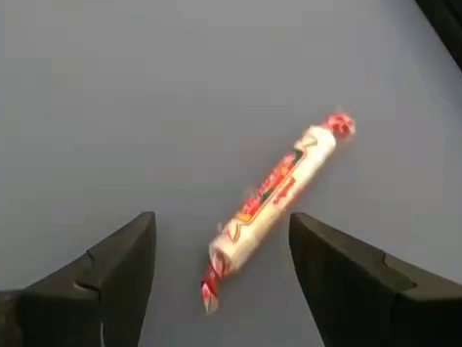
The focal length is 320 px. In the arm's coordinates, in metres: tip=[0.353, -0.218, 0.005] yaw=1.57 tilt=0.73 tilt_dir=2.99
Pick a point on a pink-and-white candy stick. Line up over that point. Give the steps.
Pink-and-white candy stick: at (234, 243)
Going straight down, the gripper lands at: (225, 226)
Offset right in the image ~ 0.003 m
Offset up in the image ~ -0.006 m
Image right, in the arm's axes = (cos(yaw), sin(yaw)) = (cos(1.57), sin(1.57)) = (0.001, 1.000)
Image up, in the arm's axes = (-sin(yaw), cos(yaw)) = (-1.000, 0.001)
Move = offset right * image right + offset up * image up = 0.003 * (0.001, 1.000) + (-0.006) * (-1.000, 0.001) = (0.006, 0.003) m
New position = tip + move = (0.353, -0.218) + (0.006, 0.003) = (0.359, -0.215) m
Distance to move = sqrt(0.006**2 + 0.003**2) = 0.007 m
Lined up already (within 0.02 m)? 0.007 < 0.02, so yes
